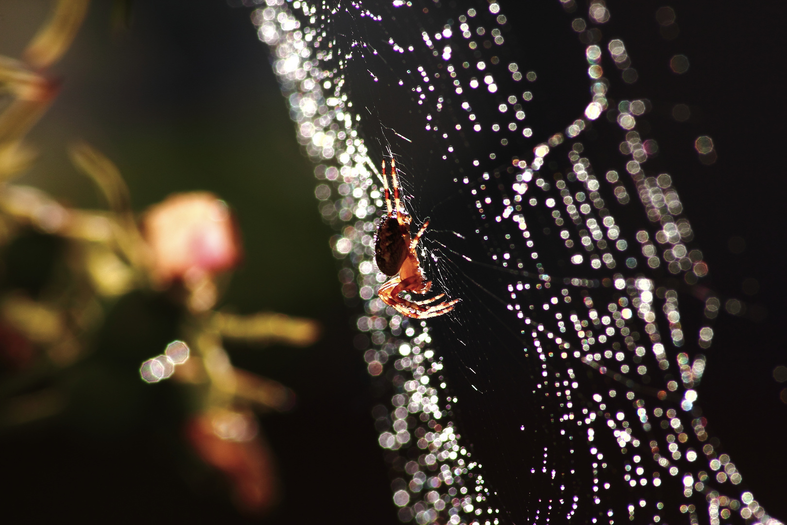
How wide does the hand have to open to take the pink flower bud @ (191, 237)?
0.024m.

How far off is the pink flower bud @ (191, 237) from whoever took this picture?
0.165m.

